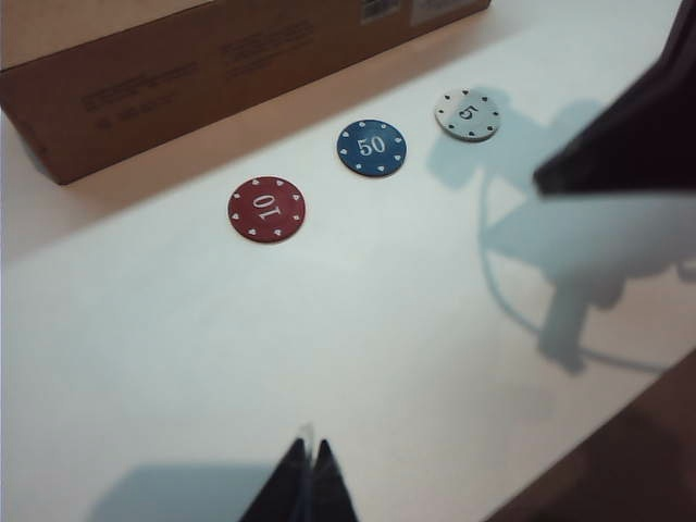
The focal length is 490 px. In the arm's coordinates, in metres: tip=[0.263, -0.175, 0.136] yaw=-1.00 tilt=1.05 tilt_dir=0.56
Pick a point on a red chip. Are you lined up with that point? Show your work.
Red chip: at (266, 206)
Going straight down, the gripper lands at: (323, 513)
Gap right in the image ~ -0.035 m
Gap up in the image ~ 0.138 m
Image right, in the arm's axes = (cos(yaw), sin(yaw)) = (cos(-1.00), sin(-1.00)) = (0.540, -0.841)
Image up, in the arm's axes = (-sin(yaw), cos(yaw)) = (0.841, 0.540)
Move = gap right * image right + gap up * image up = -0.035 * (0.540, -0.841) + 0.138 * (0.841, 0.540) = (0.097, 0.104) m
Goal = tip + move = (0.263, -0.175) + (0.097, 0.104) = (0.360, -0.071) m
Distance to move = sqrt(0.097**2 + 0.104**2) = 0.142 m
Lined up (within 0.02 m)? 0.142 >= 0.02, so no
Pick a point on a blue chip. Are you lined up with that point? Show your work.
Blue chip: at (371, 147)
Going straight down, the gripper lands at: (323, 513)
Gap right in the image ~ 0.018 m
Gap up in the image ~ 0.181 m
Image right, in the arm's axes = (cos(yaw), sin(yaw)) = (cos(-1.00), sin(-1.00)) = (0.540, -0.841)
Image up, in the arm's axes = (-sin(yaw), cos(yaw)) = (0.841, 0.540)
Move = gap right * image right + gap up * image up = 0.018 * (0.540, -0.841) + 0.181 * (0.841, 0.540) = (0.162, 0.083) m
Goal = tip + move = (0.263, -0.175) + (0.162, 0.083) = (0.425, -0.092) m
Distance to move = sqrt(0.162**2 + 0.083**2) = 0.182 m
Lined up (within 0.02 m)? 0.182 >= 0.02, so no
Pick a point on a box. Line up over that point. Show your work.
Box: at (92, 103)
Going straight down, the gripper lands at: (323, 513)
Gap right in the image ~ -0.112 m
Gap up in the image ~ 0.161 m
Image right, in the arm's axes = (cos(yaw), sin(yaw)) = (cos(-1.00), sin(-1.00)) = (0.540, -0.841)
Image up, in the arm's axes = (-sin(yaw), cos(yaw)) = (0.841, 0.540)
Move = gap right * image right + gap up * image up = -0.112 * (0.540, -0.841) + 0.161 * (0.841, 0.540) = (0.075, 0.181) m
Goal = tip + move = (0.263, -0.175) + (0.075, 0.181) = (0.338, 0.006) m
Distance to move = sqrt(0.075**2 + 0.181**2) = 0.196 m
Lined up already (within 0.02 m)? 0.196 >= 0.02, so no
